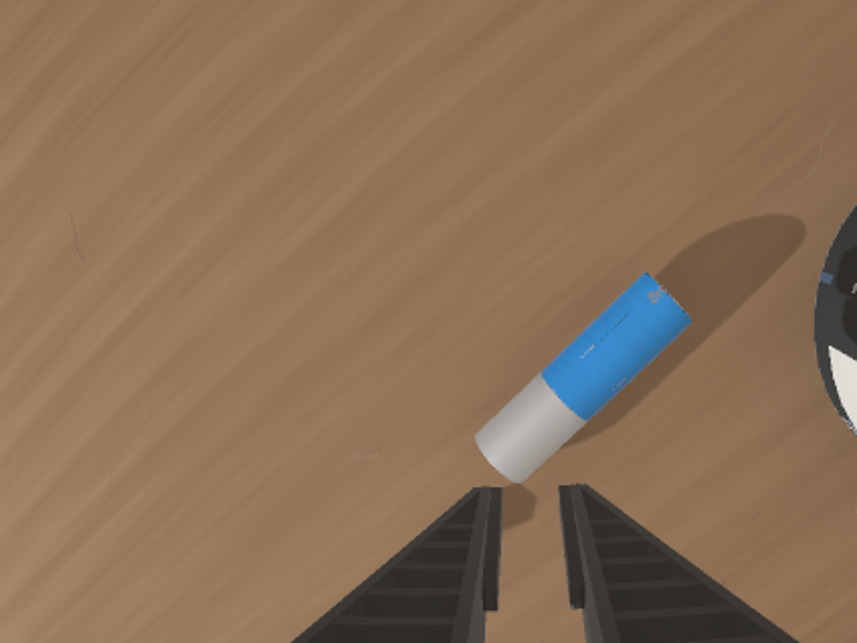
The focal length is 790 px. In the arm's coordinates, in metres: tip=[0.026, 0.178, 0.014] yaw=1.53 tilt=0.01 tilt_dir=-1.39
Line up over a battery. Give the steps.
Battery: pixel (583, 379)
Spot straight below the gripper: (529, 438)
Gap right in the picture ≈ 0.012 m
Gap up in the picture ≈ 0.011 m
Picture right, in the arm's axes = (cos(yaw), sin(yaw)) = (cos(1.53), sin(1.53)) = (0.041, 0.999)
Picture up, in the arm's axes = (-sin(yaw), cos(yaw)) = (-0.999, 0.041)
Move = gap right × picture right + gap up × picture up = 0.012 × (0.041, 0.999) + 0.011 × (-0.999, 0.041) = (-0.010, 0.012) m
Target = tip + move = (0.026, 0.178) + (-0.010, 0.012) = (0.016, 0.190) m
Length of the move = √((-0.010)² + 0.012²) = 0.016 m
Lined up already (within 0.02 m)? 0.016 < 0.02, so yes
